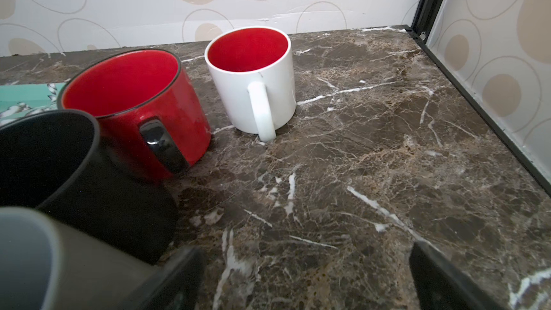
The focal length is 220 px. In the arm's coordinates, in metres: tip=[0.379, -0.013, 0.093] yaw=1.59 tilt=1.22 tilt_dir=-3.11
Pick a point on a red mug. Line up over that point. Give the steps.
Red mug: pixel (135, 90)
Going straight down, the gripper lands at: (308, 290)
Gap right in the picture ≈ -0.167 m
Gap up in the picture ≈ 0.146 m
Picture right, in the arm's axes = (cos(yaw), sin(yaw)) = (cos(1.59), sin(1.59)) = (-0.019, 1.000)
Picture up, in the arm's axes = (-sin(yaw), cos(yaw)) = (-1.000, -0.019)
Move = gap right × picture right + gap up × picture up = -0.167 × (-0.019, 1.000) + 0.146 × (-1.000, -0.019) = (-0.143, -0.170) m
Goal = tip + move = (0.379, -0.013) + (-0.143, -0.170) = (0.236, -0.183) m
Distance to move = √((-0.143)² + (-0.170)²) = 0.222 m
Already lined up (within 0.02 m)? 0.222 ≥ 0.02, so no
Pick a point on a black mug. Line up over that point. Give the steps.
Black mug: pixel (107, 197)
Going straight down, the gripper lands at: (308, 290)
Gap right in the picture ≈ -0.113 m
Gap up in the picture ≈ 0.032 m
Picture right, in the arm's axes = (cos(yaw), sin(yaw)) = (cos(1.59), sin(1.59)) = (-0.019, 1.000)
Picture up, in the arm's axes = (-sin(yaw), cos(yaw)) = (-1.000, -0.019)
Move = gap right × picture right + gap up × picture up = -0.113 × (-0.019, 1.000) + 0.032 × (-1.000, -0.019) = (-0.030, -0.114) m
Goal = tip + move = (0.379, -0.013) + (-0.030, -0.114) = (0.349, -0.127) m
Distance to move = √((-0.030)² + (-0.114)²) = 0.118 m
Already lined up (within 0.02 m)? 0.118 ≥ 0.02, so no
